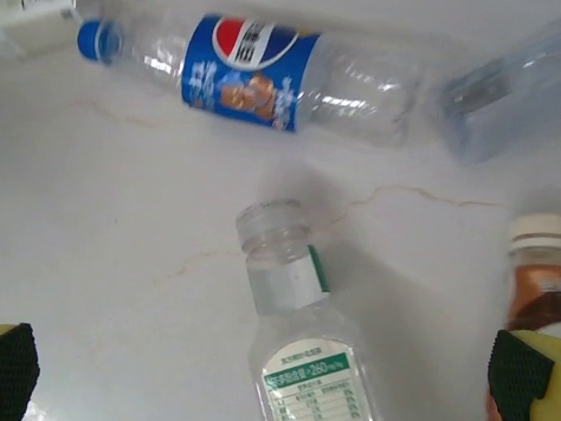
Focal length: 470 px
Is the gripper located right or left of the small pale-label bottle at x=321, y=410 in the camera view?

left

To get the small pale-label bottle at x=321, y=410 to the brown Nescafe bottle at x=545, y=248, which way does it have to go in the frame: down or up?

up

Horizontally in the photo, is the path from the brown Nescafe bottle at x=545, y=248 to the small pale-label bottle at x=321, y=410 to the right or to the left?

left

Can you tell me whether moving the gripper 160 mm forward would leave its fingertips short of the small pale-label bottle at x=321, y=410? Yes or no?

no

